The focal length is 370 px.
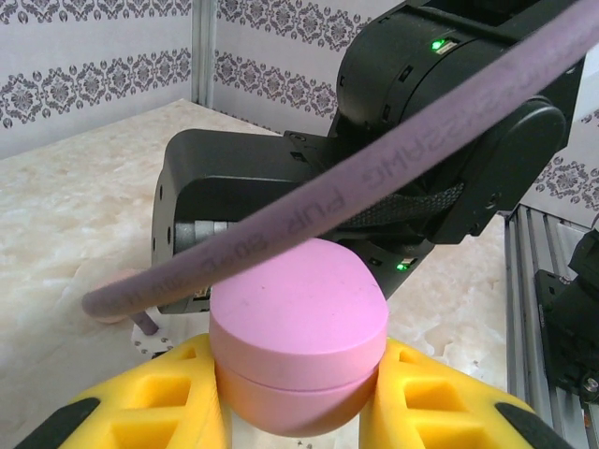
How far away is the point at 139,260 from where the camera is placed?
0.417 m

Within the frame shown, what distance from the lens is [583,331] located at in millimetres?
411

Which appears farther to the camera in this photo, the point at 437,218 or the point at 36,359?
the point at 36,359

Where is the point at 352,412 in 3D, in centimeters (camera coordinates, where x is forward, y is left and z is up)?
(7.6, -1.2, -3.9)

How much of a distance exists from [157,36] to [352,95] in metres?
0.704

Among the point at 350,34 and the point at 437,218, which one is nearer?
the point at 437,218

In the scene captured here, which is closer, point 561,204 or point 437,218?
point 437,218

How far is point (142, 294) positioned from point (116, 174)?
1.753 feet

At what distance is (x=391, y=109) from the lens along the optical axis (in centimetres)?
13.3

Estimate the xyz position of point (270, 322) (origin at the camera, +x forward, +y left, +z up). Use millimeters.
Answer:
(72, 4, -19)

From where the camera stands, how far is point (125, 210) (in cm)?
48.2

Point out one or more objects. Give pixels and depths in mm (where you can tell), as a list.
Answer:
- pink oval charging case (299, 308): 76 mm
- purple cable (420, 140)

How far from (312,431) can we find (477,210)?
0.098 m

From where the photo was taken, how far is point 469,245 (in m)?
0.555

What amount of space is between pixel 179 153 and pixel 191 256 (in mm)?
68

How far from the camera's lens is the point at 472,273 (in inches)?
19.80

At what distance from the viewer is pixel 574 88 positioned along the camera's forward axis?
0.416 ft

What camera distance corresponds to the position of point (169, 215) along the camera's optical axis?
0.124 m
